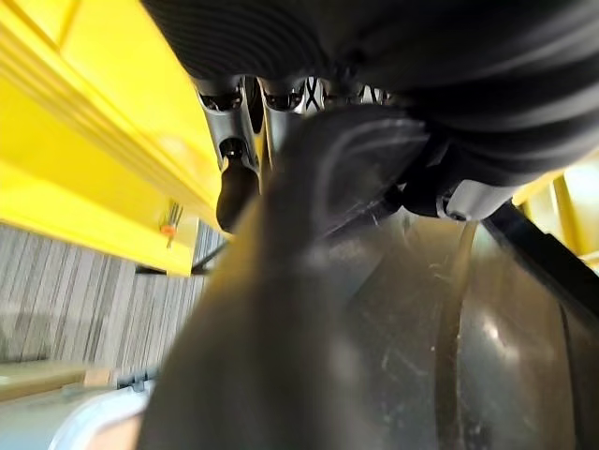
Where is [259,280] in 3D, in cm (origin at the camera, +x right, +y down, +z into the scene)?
(-1.0, 0.8, 6.2)

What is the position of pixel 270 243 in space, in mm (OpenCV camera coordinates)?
(-8, 0, 66)

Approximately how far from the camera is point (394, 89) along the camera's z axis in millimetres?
63

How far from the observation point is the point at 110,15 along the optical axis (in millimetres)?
176

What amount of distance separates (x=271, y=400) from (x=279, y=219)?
3.7 cm

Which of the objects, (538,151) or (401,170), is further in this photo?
(401,170)

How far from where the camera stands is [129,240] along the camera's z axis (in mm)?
630

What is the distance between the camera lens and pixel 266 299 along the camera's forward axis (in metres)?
0.061

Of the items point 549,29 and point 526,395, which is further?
point 526,395

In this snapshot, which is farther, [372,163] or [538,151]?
[372,163]

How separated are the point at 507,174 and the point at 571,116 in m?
0.020

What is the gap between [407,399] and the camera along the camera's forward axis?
8.9cm

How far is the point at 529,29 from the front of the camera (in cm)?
4.4

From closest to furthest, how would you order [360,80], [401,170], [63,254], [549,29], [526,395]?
[549,29] < [360,80] < [401,170] < [526,395] < [63,254]

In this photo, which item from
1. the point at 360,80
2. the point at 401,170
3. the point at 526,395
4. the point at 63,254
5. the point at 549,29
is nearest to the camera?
the point at 549,29

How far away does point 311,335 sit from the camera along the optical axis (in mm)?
60

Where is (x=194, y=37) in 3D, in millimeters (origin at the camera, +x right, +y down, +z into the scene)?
(-24, -44, 64)

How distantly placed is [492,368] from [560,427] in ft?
0.114

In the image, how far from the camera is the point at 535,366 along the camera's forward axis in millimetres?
132

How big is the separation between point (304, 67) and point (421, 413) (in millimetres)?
112

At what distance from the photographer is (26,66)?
14.5 cm

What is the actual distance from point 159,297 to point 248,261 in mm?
900

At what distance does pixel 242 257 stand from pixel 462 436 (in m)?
0.108
